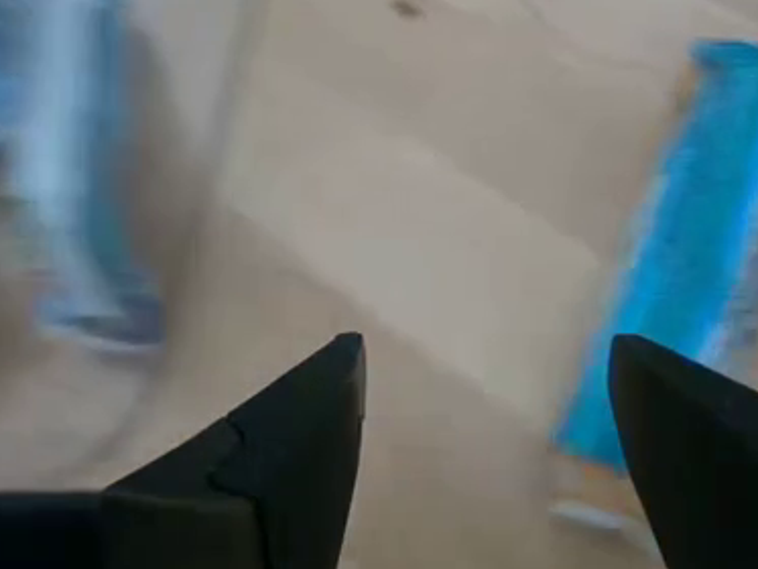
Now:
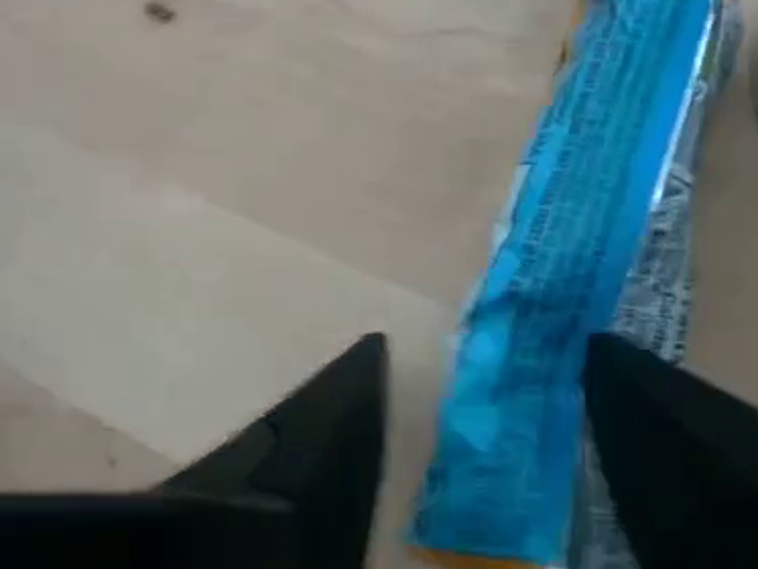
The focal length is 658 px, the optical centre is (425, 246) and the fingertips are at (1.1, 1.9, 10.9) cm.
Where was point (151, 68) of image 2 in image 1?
[400, 51]
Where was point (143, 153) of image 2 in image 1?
[387, 113]
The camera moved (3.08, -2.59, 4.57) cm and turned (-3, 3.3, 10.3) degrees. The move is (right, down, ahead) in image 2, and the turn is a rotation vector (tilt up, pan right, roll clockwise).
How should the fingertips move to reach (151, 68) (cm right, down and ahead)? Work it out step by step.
Match in image 1: (400, 51)
Lens distortion: small
Corrected for the turn = (400, 51) rotated by (3, -3.3, -10.3) degrees = (323, 23)
Parallax in x = 323 - 151 = 172 px
Pixels from centre = 323 - 425 = -102 px
Depth = (focal length * move right - pixels from centre * move ahead) / parallax = (658 * 3.08 - (-102) * 4.57) / 172 = (2026.64 - (-466.14)) / 172 = 2492.78 / 172 = 14.5 cm
Right of the camera = (x - centre x) * depth / focal length = (151 - 425) * 14.5 / 658 = -6.0 cm
Down from the camera = (y - centre y) * depth / focal length = (68 - 246) * 14.5 / 658 = -3.9 cm
Offset = (right, down, depth) - fingertips = (-6.0, -3.9, 14.5) - (1.1, 1.9, 10.9) = (-7.1, -5.8, 3.6) cm
Between the fingers? no
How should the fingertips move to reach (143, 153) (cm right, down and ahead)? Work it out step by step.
Match in image 1: (387, 113)
Lens distortion: small
Corrected for the turn = (387, 113) rotated by (3, -3.3, -10.3) degrees = (322, 89)
Parallax in x = 322 - 143 = 179 px
Pixels from centre = 322 - 425 = -103 px
Depth = (focal length * move right - pixels from centre * move ahead) / parallax = (658 * 3.08 - (-103) * 4.57) / 179 = (2026.64 - (-470.71)) / 179 = 2497.35 / 179 = 14.0 cm
Right of the camera = (x - centre x) * depth / focal length = (143 - 425) * 14.0 / 658 = -6.0 cm
Down from the camera = (y - centre y) * depth / focal length = (153 - 246) * 14.0 / 658 = -2.0 cm
Offset = (right, down, depth) - fingertips = (-6.0, -2.0, 14.0) - (1.1, 1.9, 10.9) = (-7.1, -3.9, 3.1) cm
Between the fingers? no
